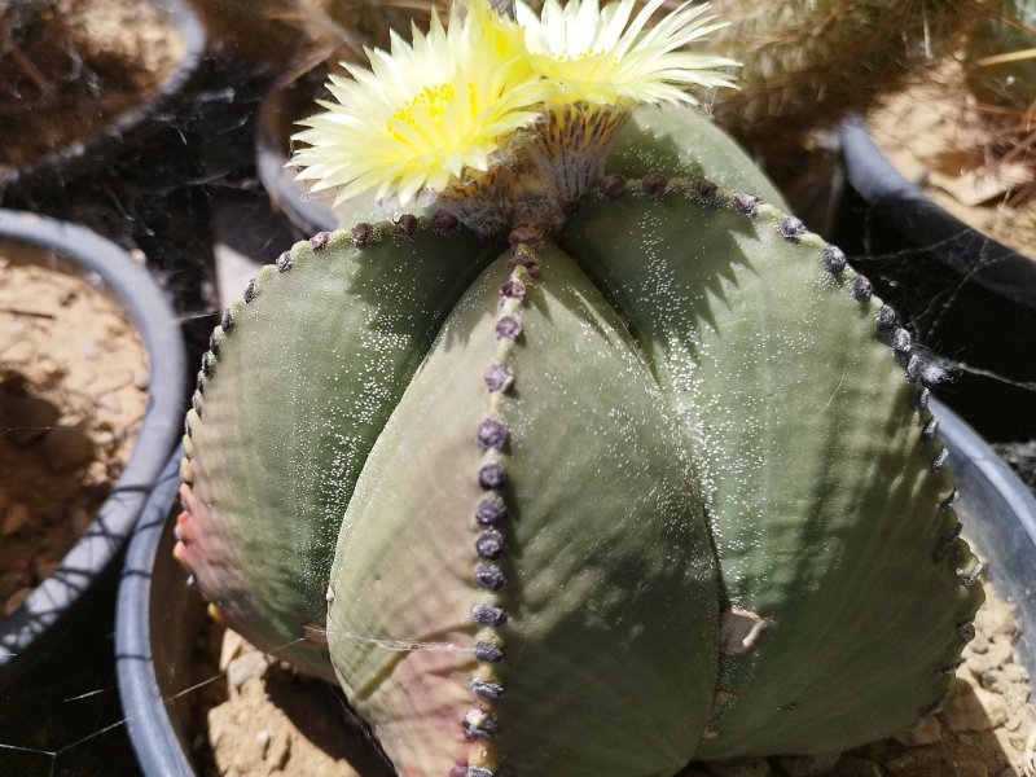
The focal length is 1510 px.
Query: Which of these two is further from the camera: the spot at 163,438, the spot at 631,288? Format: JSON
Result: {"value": "spot at 163,438"}
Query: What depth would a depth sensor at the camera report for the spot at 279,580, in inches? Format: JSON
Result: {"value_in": 12.8}
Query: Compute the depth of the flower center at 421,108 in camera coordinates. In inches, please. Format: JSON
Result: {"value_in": 11.6}
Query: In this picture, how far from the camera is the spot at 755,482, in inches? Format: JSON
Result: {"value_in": 11.7}
